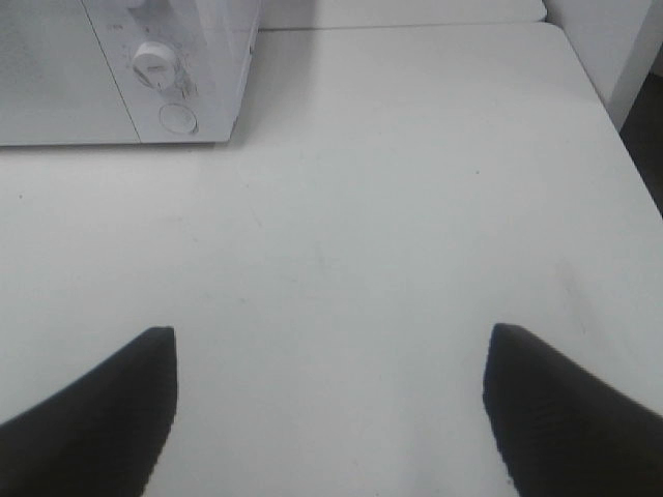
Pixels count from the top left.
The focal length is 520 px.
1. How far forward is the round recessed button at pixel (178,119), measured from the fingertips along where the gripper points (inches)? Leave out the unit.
16.4
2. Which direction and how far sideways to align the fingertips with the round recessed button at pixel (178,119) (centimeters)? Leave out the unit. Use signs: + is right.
-14.1
